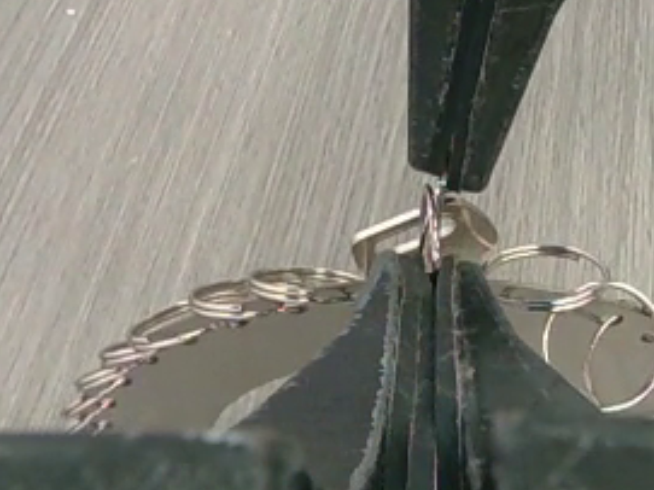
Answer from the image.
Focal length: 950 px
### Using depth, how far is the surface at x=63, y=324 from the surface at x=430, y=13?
They're about 24.2 centimetres apart.

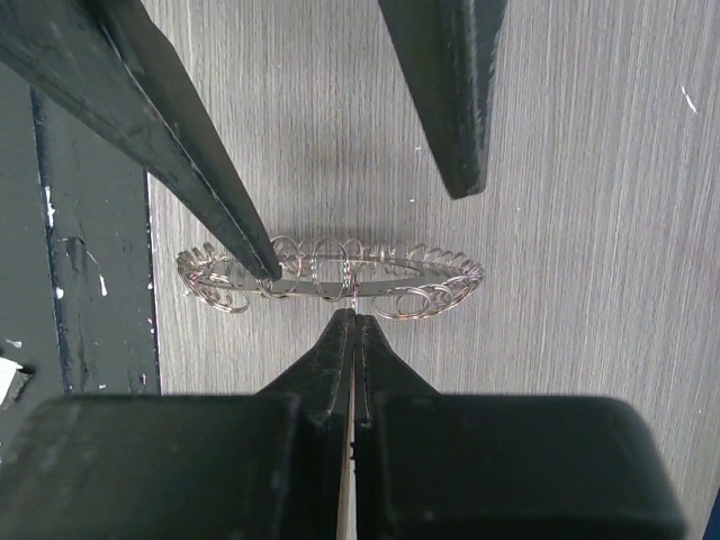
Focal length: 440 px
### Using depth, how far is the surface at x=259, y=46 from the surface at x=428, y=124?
They're about 20.3 centimetres apart.

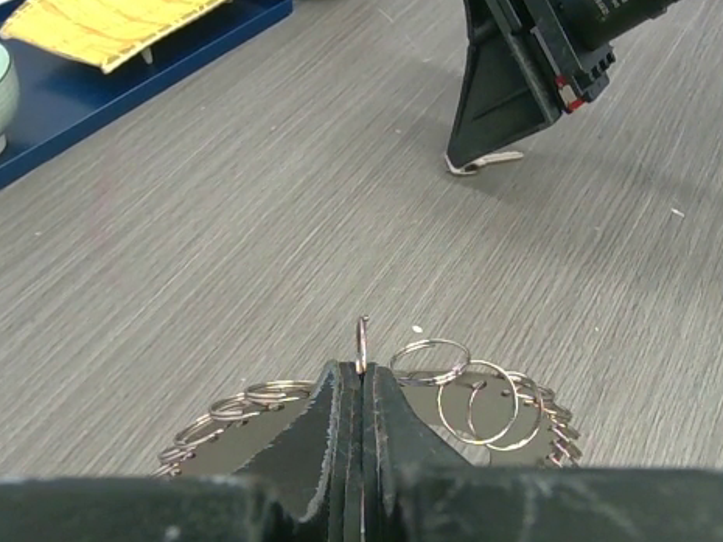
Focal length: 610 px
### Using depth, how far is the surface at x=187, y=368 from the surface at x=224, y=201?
They're about 12.8 centimetres apart.

